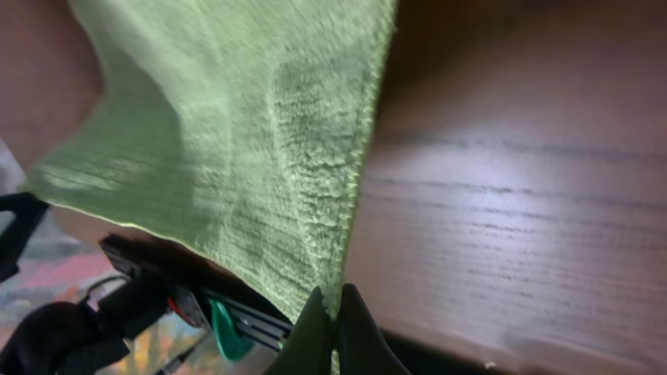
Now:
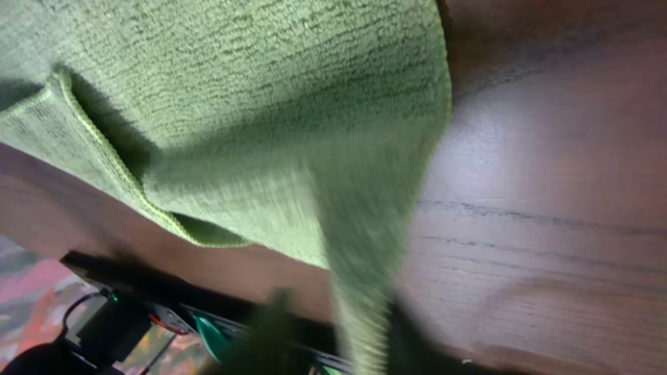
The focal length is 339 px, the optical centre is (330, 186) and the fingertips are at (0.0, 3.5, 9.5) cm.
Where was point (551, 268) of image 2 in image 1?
[587, 217]
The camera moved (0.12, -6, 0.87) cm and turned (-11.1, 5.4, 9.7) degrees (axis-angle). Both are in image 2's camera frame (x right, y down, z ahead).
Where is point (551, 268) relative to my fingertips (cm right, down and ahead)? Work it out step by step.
In image 1: (587, 217)
Lens distortion: small
Corrected for the turn = (587, 217) rotated by (11.1, -5.4, -9.7) degrees = (539, 112)
Shift in y = 112 - 268 = -156 px
Pixels from centre = 112 - 186 = -74 px
Depth = (focal length × move down - pixels from centre × move ahead) / shift = (339 × (-6) - (-74) × 0.87) / (-156) = (-2034 - (-64.38)) / (-156) = -1969.62 / (-156) = 12.6 cm
Right of the camera = (x - centre x) × depth / focal length = (551 - 330) × 12.6 / 339 = 8.2 cm
Down from the camera = (y - centre y) × depth / focal length = (268 - 186) × 12.6 / 339 = 3.0 cm
From the fingertips = (right, down, depth) - fingertips = (8.2, 3.0, 12.6) - (0.0, 3.5, 9.5) = (8.2, -0.5, 3.1) cm
Is that point where the fingertips would close? no
